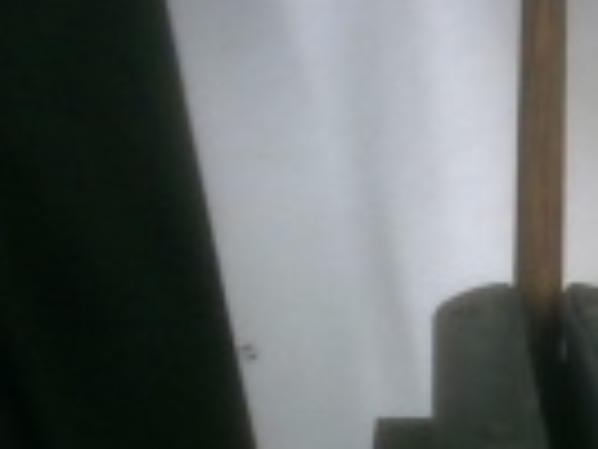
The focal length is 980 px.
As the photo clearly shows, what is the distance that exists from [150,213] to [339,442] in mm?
81

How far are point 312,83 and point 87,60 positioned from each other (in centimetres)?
8.5

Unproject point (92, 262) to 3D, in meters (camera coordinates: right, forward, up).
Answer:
(-0.044, 0.222, -0.009)

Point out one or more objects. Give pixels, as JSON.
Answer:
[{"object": "thin brown chopstick", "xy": [537, 29]}]

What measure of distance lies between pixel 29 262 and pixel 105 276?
0.019m

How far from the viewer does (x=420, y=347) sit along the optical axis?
159 millimetres

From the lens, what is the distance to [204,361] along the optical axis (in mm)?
209

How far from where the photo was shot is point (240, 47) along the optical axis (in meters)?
0.172

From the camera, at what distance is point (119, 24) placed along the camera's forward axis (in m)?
0.237

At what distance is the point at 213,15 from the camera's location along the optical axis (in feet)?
0.569

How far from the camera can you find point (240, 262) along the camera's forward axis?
165 millimetres

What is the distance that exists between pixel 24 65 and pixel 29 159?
24 mm

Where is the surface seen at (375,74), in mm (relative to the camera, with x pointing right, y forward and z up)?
(14, 168, 25)

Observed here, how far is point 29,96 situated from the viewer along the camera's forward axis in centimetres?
23.8

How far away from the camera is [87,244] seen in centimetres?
22.3
